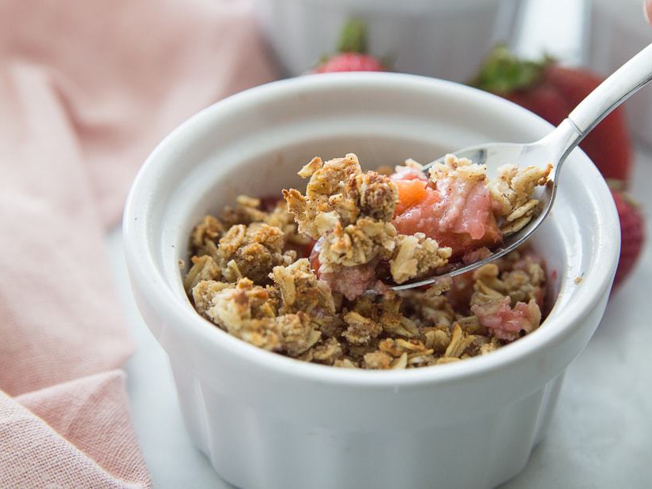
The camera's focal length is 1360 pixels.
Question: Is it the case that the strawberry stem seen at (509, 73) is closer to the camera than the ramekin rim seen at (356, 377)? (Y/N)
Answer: N

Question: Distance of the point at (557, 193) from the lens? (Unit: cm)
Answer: 28.2 centimetres

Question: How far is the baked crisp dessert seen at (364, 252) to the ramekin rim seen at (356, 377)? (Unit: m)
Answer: 0.030 metres

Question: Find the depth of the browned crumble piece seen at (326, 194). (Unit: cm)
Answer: 26.6 centimetres

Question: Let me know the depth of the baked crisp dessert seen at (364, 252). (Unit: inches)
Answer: 10.1 inches

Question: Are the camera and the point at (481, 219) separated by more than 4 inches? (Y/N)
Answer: Y

